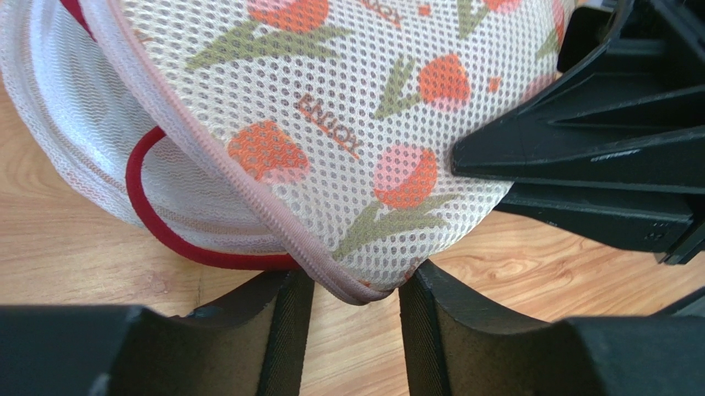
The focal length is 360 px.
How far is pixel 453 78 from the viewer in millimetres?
128

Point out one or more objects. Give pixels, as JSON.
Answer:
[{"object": "bra", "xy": [161, 231]}]

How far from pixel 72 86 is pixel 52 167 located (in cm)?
3.5

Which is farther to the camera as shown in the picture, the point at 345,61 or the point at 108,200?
the point at 108,200

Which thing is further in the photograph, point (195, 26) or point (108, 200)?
point (108, 200)

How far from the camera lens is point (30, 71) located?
118 mm

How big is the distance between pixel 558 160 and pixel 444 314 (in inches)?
2.73

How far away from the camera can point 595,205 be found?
12.2 centimetres

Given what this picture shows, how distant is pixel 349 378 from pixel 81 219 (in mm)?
137

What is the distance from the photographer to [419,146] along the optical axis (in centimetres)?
12.0

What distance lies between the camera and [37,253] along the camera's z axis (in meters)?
0.130

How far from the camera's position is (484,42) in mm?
134

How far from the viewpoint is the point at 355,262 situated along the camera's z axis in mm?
105

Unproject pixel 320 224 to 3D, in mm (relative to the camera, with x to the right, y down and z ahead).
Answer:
(-10, 6, 102)

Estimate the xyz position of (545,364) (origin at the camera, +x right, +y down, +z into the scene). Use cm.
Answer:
(2.0, 1.8, 3.8)

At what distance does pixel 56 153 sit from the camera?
12.4 cm

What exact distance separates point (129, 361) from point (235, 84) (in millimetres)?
78

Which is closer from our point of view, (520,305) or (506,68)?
(506,68)
